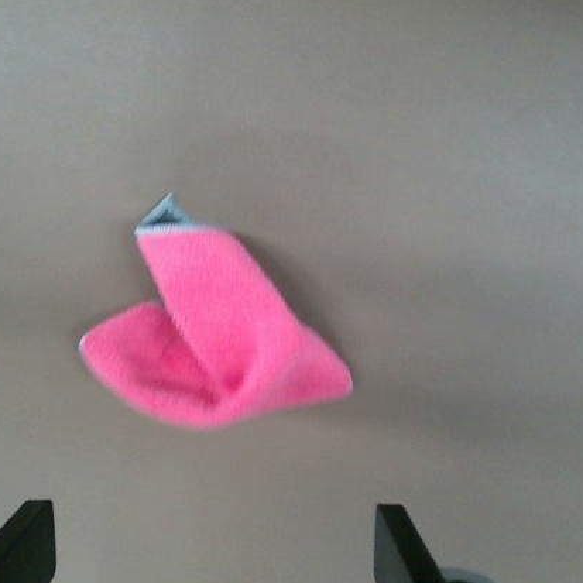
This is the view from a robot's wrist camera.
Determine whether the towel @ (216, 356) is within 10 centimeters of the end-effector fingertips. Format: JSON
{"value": false}

